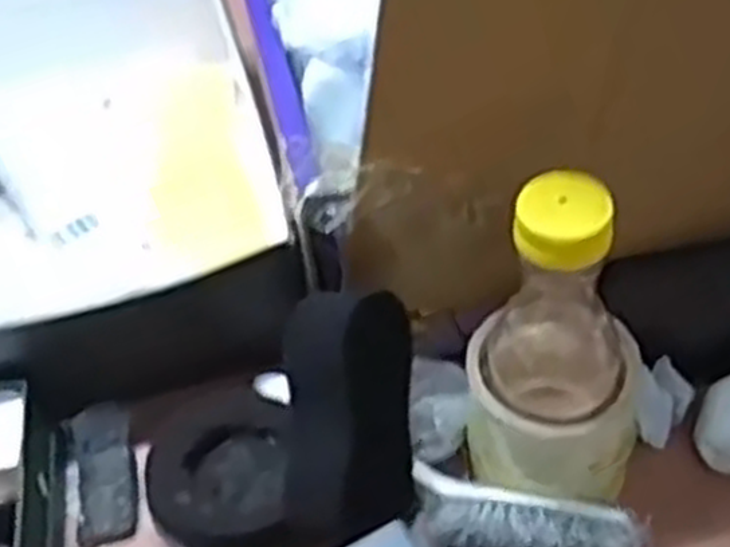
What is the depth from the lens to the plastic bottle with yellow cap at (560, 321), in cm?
50.4
